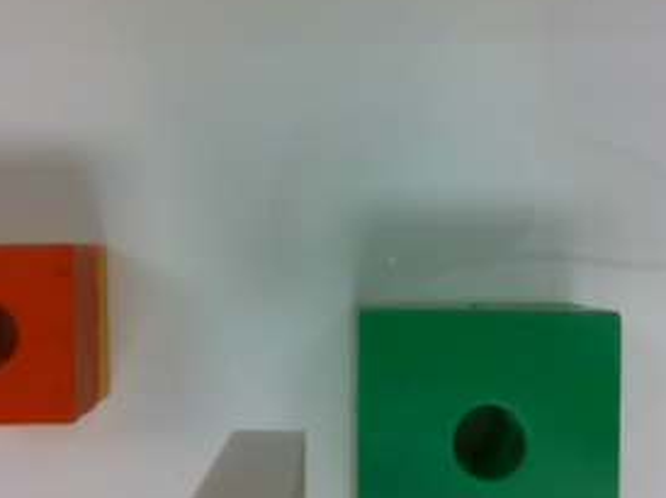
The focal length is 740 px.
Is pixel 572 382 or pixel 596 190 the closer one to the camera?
pixel 572 382

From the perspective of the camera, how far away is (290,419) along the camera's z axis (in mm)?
183

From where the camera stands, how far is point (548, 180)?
0.185m

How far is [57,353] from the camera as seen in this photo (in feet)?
0.507

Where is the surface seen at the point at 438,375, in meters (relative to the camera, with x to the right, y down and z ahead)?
(0.022, 0.026, 0.154)

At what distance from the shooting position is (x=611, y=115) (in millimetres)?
185

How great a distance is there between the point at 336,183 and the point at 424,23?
4.5 centimetres

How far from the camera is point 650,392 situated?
0.605 feet

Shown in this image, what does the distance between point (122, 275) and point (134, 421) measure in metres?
0.035

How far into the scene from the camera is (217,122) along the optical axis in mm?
183

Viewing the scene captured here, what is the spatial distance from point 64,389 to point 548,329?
0.100 m

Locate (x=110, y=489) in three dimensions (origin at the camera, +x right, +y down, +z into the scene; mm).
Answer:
(-54, 58, 181)

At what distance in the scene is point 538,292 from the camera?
18.4cm

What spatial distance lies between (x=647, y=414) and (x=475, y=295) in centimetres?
5.2

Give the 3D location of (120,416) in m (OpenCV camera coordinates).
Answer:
(-0.051, 0.041, 0.182)

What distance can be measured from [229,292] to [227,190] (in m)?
0.025

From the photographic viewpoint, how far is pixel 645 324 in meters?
0.185

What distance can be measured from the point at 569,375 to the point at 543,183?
0.052 metres

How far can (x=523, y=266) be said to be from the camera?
18.4cm

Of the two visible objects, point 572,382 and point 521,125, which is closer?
point 572,382
